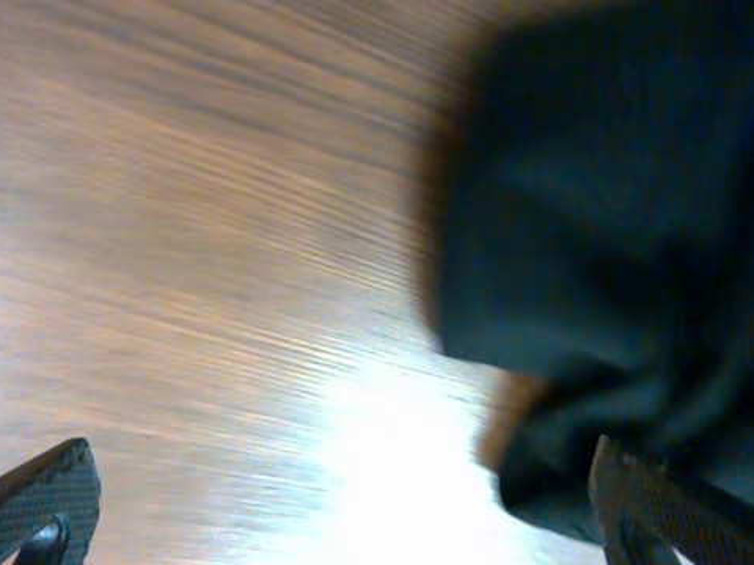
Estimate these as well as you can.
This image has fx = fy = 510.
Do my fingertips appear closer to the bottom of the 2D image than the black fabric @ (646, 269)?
yes
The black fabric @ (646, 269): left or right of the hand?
right
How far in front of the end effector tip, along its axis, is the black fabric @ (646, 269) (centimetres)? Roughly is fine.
approximately 9 cm
